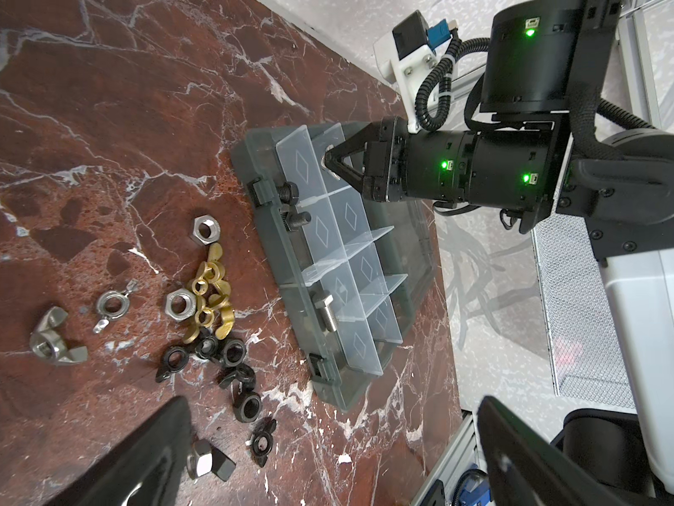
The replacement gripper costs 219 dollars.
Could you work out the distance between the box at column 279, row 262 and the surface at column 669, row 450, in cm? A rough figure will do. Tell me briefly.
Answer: My estimate is 34 cm.
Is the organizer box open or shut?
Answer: The organizer box is open.
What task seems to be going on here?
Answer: Sorting hardware into compartments
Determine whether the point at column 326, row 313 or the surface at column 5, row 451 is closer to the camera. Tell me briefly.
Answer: That would be the surface at column 5, row 451.
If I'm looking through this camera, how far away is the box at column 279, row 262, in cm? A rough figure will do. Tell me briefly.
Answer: It's roughly 30 cm from the lens.
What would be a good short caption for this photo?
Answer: A black robot arm reaches over a compartment box beside loose nuts on a reddish stone surface.
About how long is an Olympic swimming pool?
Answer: 50 metres
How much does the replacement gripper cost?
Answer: 219 dollars
